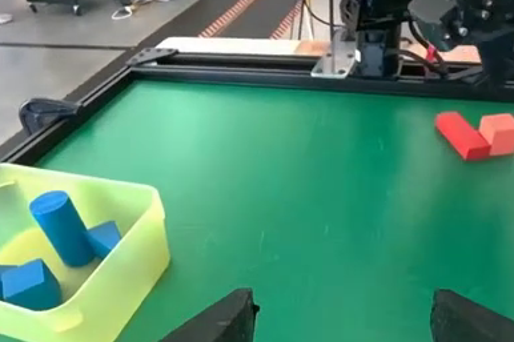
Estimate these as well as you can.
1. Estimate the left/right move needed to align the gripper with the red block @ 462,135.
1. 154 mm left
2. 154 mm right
2.
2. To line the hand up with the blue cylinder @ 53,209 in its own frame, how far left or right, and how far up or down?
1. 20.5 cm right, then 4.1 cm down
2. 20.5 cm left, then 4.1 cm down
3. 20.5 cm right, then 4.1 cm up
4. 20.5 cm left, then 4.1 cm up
2.
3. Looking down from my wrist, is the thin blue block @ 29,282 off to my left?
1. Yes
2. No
1.
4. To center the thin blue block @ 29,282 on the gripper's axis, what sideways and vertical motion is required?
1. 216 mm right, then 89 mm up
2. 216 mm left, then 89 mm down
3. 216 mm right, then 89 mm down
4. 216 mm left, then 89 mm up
2.
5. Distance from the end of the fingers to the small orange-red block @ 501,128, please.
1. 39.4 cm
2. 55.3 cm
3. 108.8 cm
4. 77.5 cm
1.
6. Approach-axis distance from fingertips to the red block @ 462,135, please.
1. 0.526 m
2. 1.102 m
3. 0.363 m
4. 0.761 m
3.
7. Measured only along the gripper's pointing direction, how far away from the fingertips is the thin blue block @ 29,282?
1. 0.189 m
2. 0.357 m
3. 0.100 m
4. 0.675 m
1.
